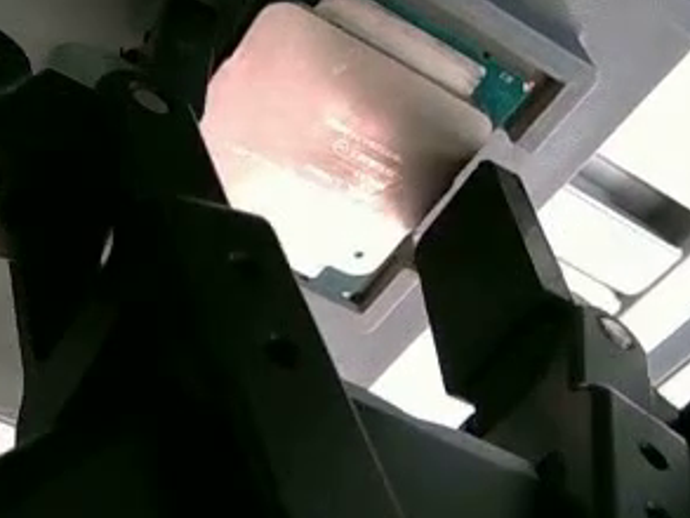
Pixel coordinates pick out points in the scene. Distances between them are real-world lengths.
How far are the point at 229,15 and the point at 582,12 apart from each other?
0.187 ft

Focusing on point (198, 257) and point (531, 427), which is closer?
point (198, 257)

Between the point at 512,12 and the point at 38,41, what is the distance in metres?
0.076

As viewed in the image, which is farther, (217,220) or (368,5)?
(368,5)

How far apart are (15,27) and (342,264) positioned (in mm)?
68

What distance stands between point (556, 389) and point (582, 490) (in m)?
0.023

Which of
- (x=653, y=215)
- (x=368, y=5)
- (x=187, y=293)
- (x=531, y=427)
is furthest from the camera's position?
(x=653, y=215)

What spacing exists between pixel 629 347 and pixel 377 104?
0.167ft

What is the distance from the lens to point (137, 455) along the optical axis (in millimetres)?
74

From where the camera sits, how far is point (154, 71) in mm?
122

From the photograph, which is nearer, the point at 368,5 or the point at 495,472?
the point at 495,472

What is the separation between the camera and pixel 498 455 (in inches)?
3.73

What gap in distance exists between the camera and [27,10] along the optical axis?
0.146 meters

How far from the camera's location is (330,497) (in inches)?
2.73

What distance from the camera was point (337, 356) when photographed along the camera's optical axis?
0.649 feet

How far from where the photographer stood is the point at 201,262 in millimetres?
85

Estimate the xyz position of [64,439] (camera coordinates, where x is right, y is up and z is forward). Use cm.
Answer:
(-2.2, -1.4, 7.3)

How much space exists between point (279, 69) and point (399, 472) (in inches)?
2.89

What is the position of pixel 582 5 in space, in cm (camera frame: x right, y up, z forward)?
(3.8, 4.1, 15.0)

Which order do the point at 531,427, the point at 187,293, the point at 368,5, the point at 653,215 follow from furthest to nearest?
the point at 653,215 → the point at 368,5 → the point at 531,427 → the point at 187,293

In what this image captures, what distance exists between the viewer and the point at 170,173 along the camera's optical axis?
9.9 centimetres

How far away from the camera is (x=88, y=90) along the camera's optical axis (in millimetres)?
109

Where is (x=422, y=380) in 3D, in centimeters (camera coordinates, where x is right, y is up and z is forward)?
(1.7, -2.6, 21.2)
